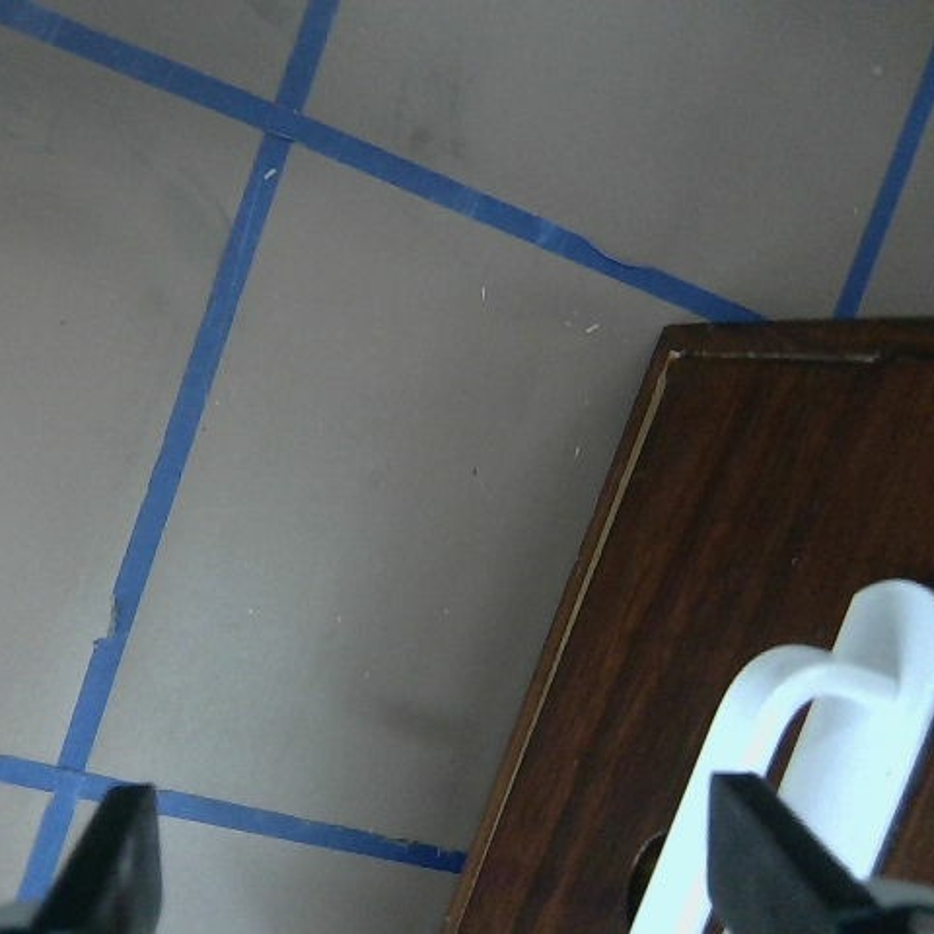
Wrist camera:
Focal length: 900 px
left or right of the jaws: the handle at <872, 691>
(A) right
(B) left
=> A
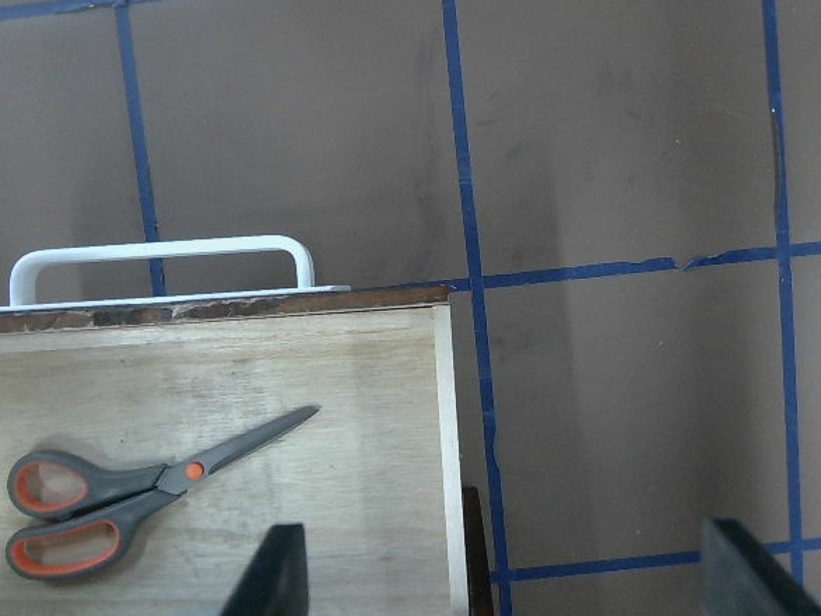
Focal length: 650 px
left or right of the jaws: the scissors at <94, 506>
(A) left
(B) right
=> A
